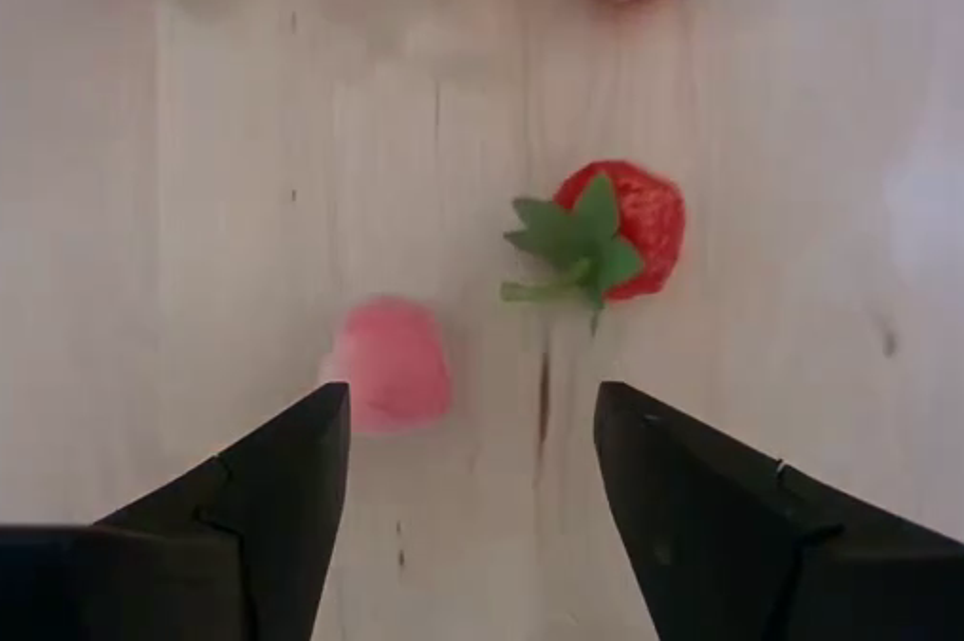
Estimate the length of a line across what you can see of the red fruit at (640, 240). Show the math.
Actual size ≈ 3.0 cm
Endpoints: (599, 161), (664, 286)
Size in the image = √((664 - 599)² + (286 - 161)²) = 141 px
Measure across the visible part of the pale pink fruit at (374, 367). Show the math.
Actual size ≈ 2.6 cm
Endpoints: (326, 379), (442, 352)
Size in the image = √((442 - 326)² + (379 - 352)²) = 119 px
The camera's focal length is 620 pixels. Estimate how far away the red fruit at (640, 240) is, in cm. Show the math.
Depth = focal length · actual size / size in the image = 620 · 3.0 / 141 = 13.2 cm
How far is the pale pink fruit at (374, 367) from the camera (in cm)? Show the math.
Depth = focal length · actual size / size in the image = 620 · 2.6 / 119 = 13.5 cm
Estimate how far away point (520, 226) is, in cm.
15.2
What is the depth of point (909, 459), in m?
0.15
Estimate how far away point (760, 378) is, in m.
0.15
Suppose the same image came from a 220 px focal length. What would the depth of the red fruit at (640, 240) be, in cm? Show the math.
Depth = focal length · actual size / size in the image = 220 · 3.0 / 141 = 4.7 cm
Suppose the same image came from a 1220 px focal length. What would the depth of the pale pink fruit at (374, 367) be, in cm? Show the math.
Depth = focal length · actual size / size in the image = 1220 · 2.6 / 119 = 26.7 cm
